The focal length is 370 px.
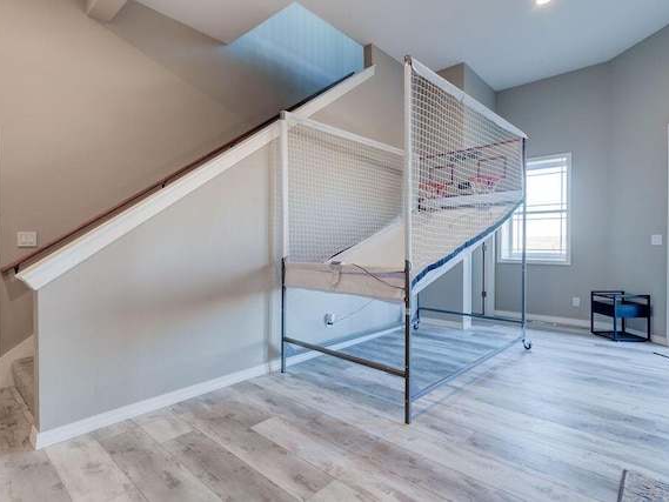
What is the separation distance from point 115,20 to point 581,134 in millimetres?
5547

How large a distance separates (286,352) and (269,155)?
1667 mm

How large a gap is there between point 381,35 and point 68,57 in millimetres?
3117

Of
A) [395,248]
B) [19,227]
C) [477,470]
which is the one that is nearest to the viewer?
[477,470]

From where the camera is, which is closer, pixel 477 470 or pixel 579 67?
pixel 477 470

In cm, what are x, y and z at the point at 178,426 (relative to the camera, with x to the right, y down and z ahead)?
(-94, 105, 216)

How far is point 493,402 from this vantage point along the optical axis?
2.53 meters

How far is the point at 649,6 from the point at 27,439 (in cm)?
615

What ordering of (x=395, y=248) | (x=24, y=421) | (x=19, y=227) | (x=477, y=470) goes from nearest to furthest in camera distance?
(x=477, y=470)
(x=24, y=421)
(x=19, y=227)
(x=395, y=248)

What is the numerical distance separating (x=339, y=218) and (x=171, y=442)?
2.53 meters

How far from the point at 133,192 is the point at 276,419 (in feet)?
8.17

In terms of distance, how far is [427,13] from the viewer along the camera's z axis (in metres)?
3.78

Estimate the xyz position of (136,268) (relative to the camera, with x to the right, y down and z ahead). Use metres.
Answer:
(-1.26, 0.11, 2.29)

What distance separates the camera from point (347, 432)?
2.12m

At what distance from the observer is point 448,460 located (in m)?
1.85

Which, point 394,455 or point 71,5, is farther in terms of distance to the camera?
point 71,5

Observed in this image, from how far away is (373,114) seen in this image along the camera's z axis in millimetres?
4390

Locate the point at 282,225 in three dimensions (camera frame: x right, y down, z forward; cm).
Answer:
(-45, -22, 313)

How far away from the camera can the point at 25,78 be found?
109 inches

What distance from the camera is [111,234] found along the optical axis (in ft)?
7.08

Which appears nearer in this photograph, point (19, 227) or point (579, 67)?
point (19, 227)

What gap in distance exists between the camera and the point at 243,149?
2.85 metres

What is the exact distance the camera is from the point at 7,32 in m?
2.69
